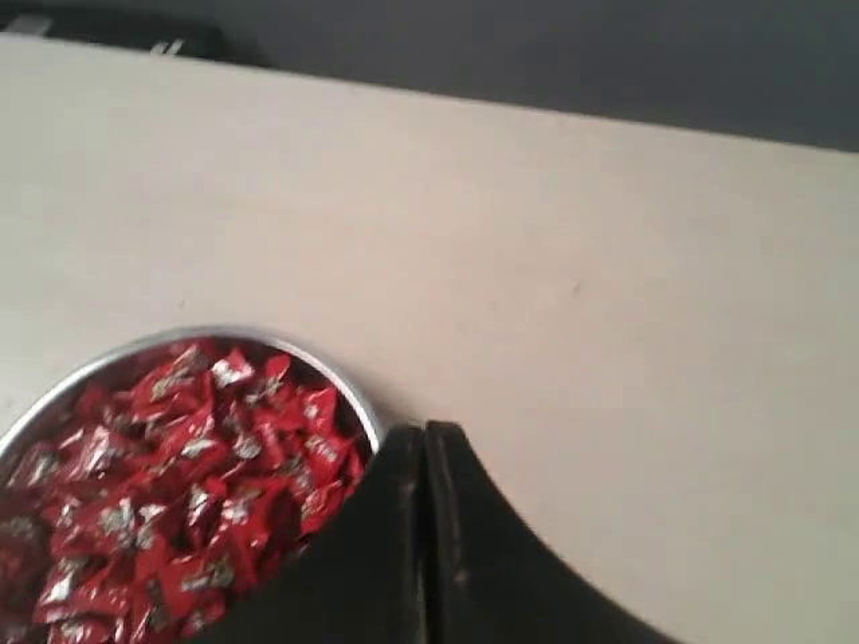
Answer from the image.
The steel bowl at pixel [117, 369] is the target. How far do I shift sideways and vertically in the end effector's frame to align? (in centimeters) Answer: 18.4 left / 11.2 down
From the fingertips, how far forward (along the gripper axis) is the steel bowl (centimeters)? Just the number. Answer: 26.3
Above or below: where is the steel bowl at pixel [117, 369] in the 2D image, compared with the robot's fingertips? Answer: above
